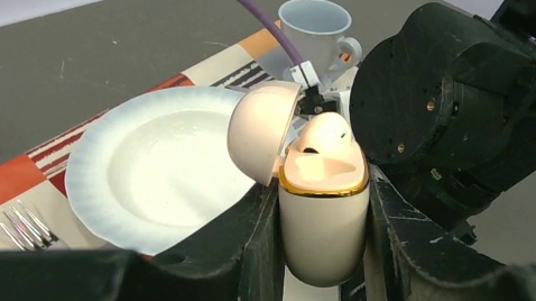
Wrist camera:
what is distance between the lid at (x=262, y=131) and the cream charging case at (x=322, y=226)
2.6 centimeters.
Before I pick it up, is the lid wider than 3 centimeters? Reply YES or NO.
NO.
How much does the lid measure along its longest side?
2.4 centimeters.
